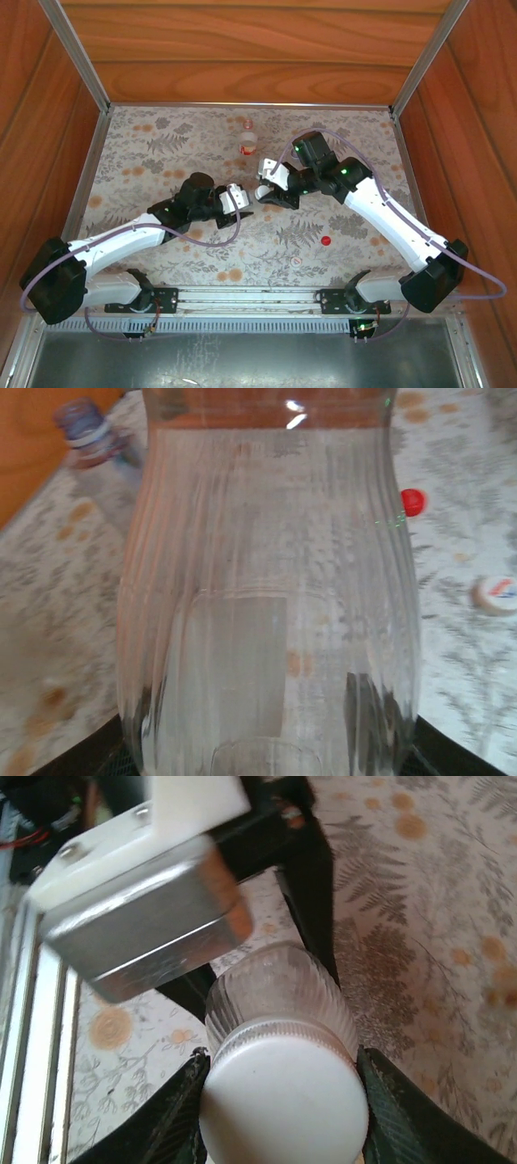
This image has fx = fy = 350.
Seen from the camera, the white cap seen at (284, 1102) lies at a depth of 81mm.
